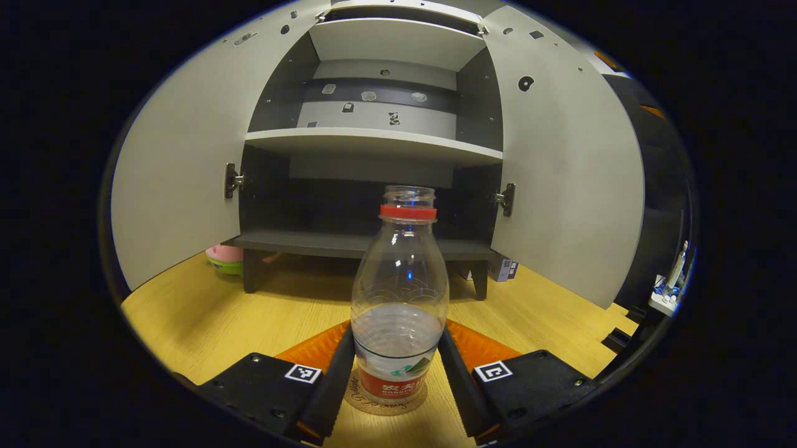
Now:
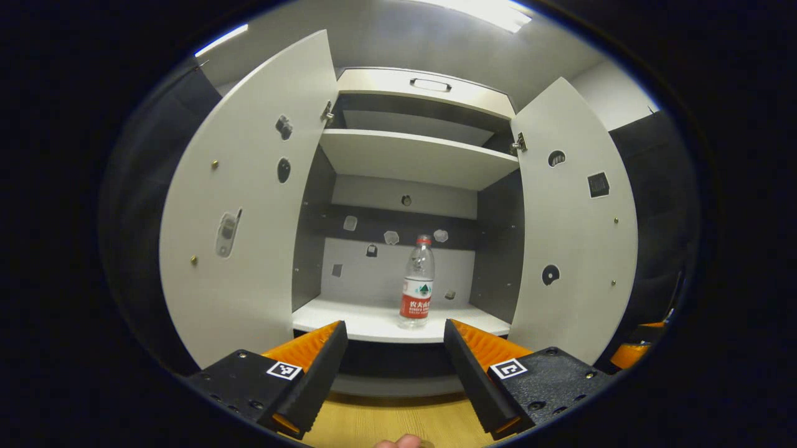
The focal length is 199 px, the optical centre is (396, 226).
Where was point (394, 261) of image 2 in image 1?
[371, 116]
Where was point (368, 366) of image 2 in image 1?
[333, 226]
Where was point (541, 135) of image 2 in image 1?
[499, 20]
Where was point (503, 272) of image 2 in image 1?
[483, 116]
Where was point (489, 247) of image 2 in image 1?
[468, 106]
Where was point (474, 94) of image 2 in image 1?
[447, 5]
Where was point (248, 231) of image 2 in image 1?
out of view
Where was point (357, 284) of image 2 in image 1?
hidden
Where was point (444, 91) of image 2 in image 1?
[419, 1]
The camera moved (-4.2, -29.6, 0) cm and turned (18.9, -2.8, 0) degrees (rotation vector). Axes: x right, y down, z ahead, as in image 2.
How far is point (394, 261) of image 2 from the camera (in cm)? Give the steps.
Match in image 1: (371, 116)
Lens distortion: too large to triangulate
Estimated depth ≈ 59.7 cm
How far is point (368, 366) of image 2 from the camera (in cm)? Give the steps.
Match in image 1: (333, 226)
Lens distortion: too large to triangulate
Estimated depth ≈ 41.4 cm
